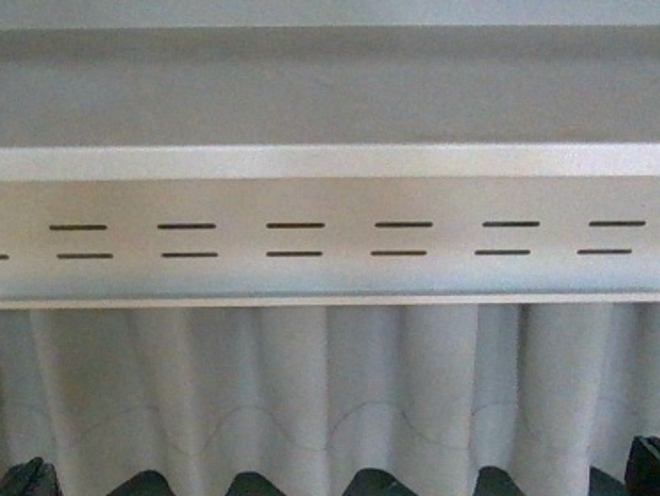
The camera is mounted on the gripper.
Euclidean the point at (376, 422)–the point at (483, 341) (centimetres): 14.8
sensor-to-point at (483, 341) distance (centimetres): 70.9
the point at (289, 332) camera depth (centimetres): 67.1
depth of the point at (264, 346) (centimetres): 68.5
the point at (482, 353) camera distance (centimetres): 71.6
